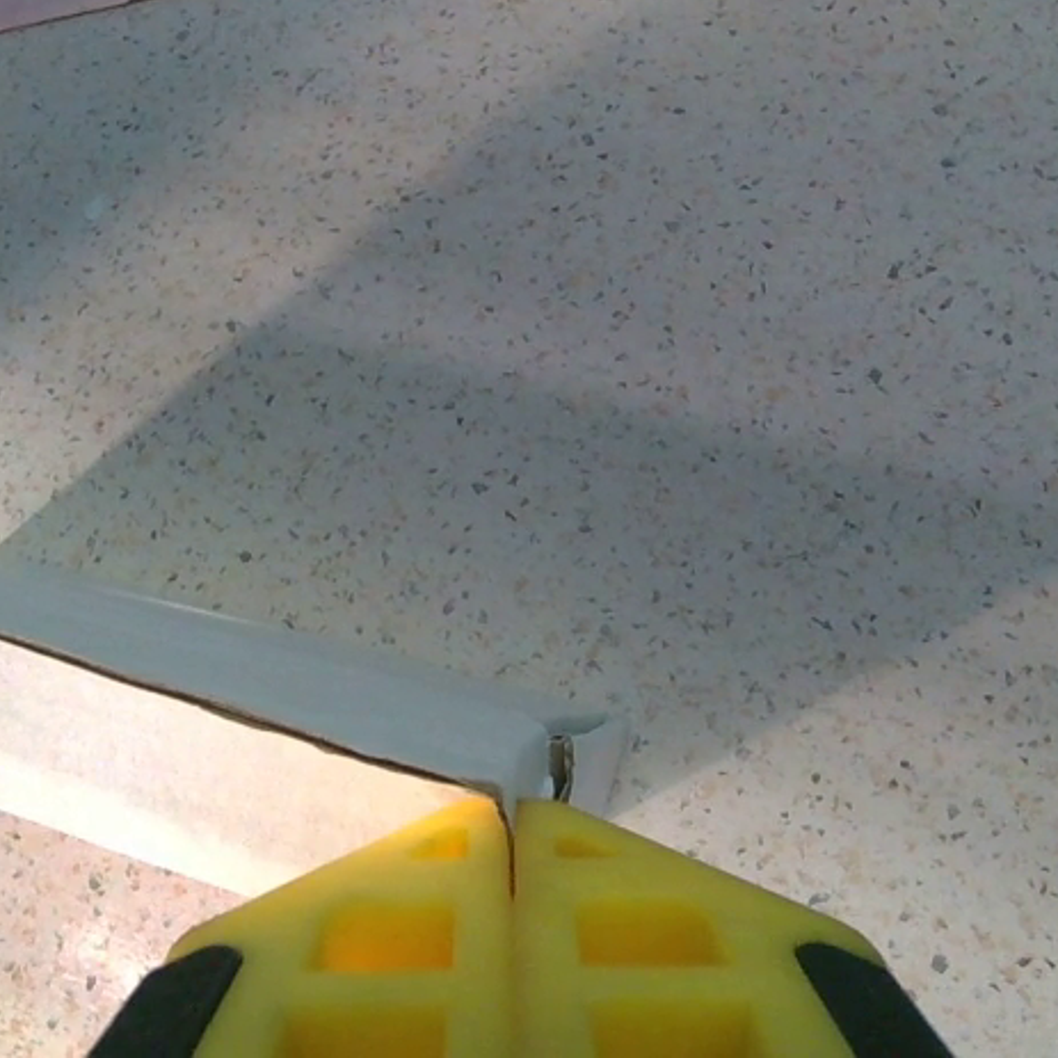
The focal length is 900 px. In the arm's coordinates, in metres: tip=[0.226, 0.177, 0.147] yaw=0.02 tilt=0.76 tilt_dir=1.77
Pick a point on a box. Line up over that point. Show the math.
Box: pixel (113, 716)
Where the gripper would land: (607, 810)
Gap right in the picture ≈ -0.047 m
Gap up in the picture ≈ 0.015 m
Picture right, in the arm's axes = (cos(yaw), sin(yaw)) = (cos(0.02), sin(0.02)) = (1.000, 0.020)
Picture up, in the arm's axes = (-sin(yaw), cos(yaw)) = (-0.020, 1.000)
Move = gap right × picture right + gap up × picture up = -0.047 × (1.000, 0.020) + 0.015 × (-0.020, 1.000) = (-0.047, 0.014) m
New position = tip + move = (0.226, 0.177) + (-0.047, 0.014) = (0.179, 0.191) m
Length of the move = √((-0.047)² + 0.014²) = 0.049 m
Lined up before moving (within 0.02 m)? 0.049 ≥ 0.02, so no
